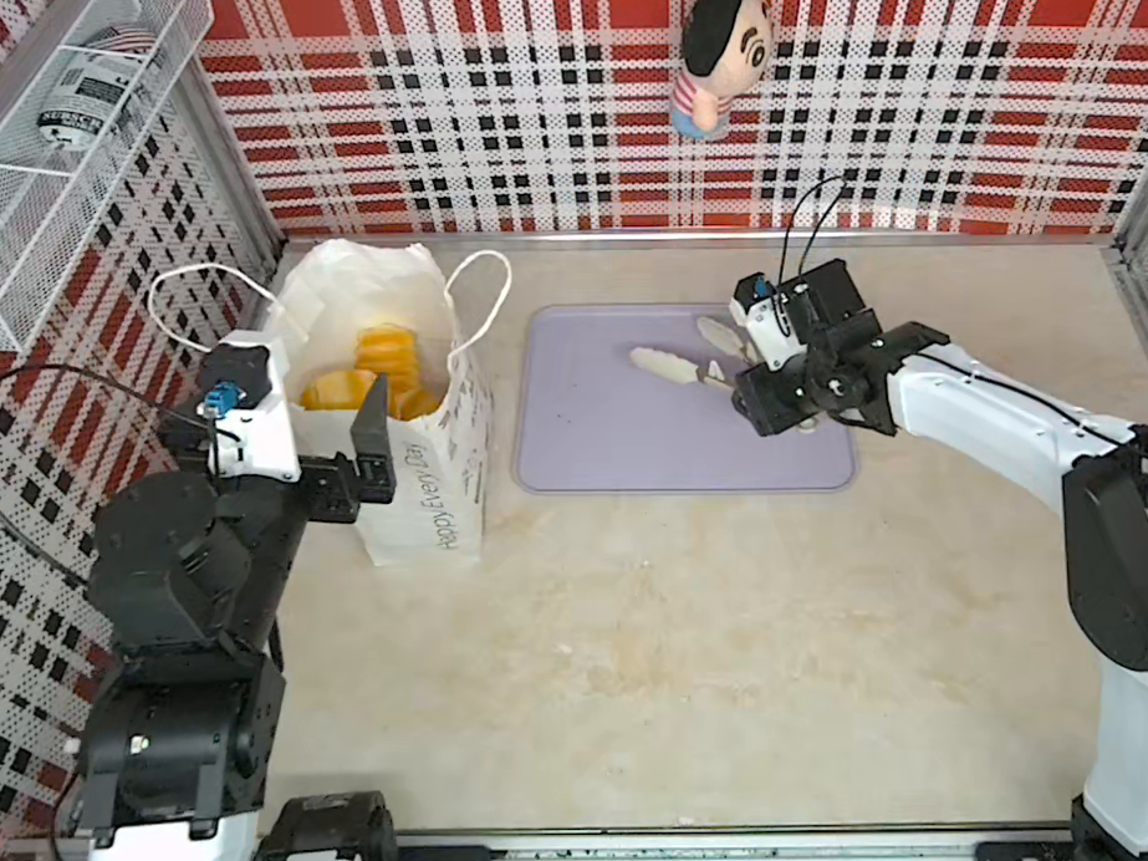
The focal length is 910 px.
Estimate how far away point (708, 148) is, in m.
1.19
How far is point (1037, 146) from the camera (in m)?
1.18
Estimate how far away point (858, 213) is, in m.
1.28
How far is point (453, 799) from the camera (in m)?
0.81
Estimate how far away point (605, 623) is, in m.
0.91
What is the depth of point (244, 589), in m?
0.51
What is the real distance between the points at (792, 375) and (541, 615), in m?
0.35
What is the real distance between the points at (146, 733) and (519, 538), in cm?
52.3
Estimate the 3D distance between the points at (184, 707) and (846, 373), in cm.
48.4
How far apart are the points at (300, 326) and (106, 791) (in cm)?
47.8
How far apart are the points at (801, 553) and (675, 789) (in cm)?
26.1
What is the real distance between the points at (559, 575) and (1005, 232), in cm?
77.3
